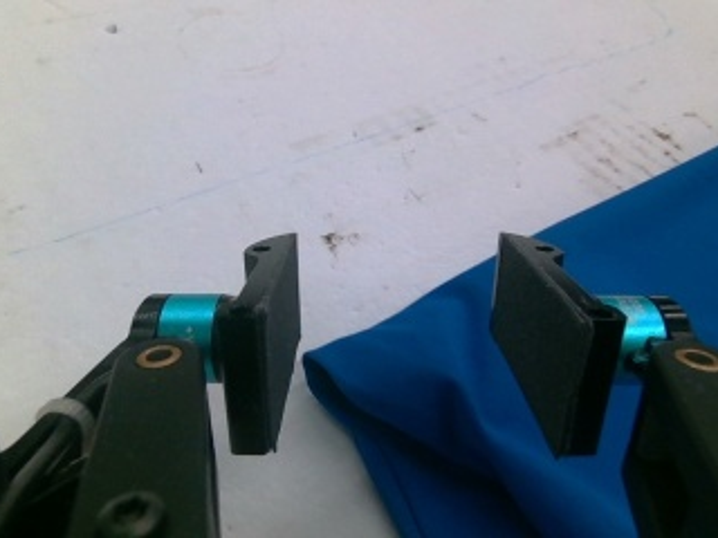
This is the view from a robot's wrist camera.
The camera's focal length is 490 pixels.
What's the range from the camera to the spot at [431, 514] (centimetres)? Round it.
12 cm.
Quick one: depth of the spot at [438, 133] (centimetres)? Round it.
21 cm.
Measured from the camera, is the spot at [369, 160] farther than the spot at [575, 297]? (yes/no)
Yes.
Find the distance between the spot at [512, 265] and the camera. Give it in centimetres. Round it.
10 cm.
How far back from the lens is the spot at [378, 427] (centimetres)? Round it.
12 cm.
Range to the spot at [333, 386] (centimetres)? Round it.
13 cm.
